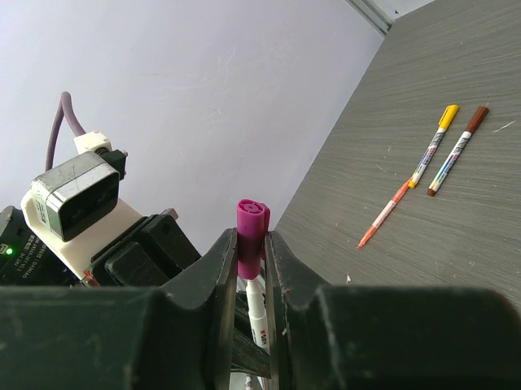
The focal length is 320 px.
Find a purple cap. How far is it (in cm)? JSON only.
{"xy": [254, 213], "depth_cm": 13.1}
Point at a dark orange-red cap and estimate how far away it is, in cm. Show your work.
Pixel: (482, 111)
Endpoints: (469, 131), (485, 107)
Size in pixels = sqrt((485 - 469)**2 + (131 - 107)**2) = 29 px
Physical size ~ 3.8 cm
Depth = focal length * physical size / size in pixels = 320 * 3.8 / 29 = 41.9 cm
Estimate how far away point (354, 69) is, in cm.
85.5
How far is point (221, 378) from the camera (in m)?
0.079
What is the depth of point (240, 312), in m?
0.207
